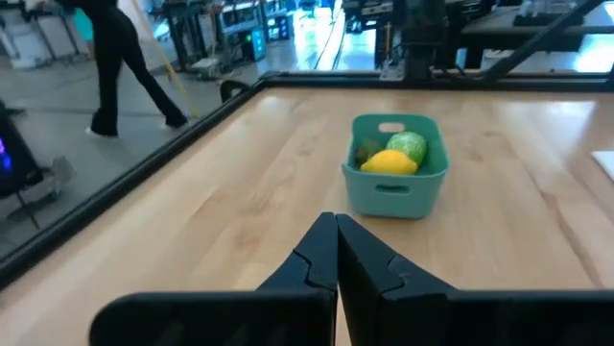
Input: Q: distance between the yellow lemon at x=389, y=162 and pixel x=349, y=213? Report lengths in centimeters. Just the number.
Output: 7.5
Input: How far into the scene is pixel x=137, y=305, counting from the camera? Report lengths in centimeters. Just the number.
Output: 3.5
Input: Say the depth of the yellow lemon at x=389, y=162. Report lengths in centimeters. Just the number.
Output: 35.2
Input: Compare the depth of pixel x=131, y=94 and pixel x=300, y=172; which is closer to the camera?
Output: pixel x=300, y=172
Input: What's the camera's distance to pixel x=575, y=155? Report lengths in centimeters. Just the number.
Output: 40.3
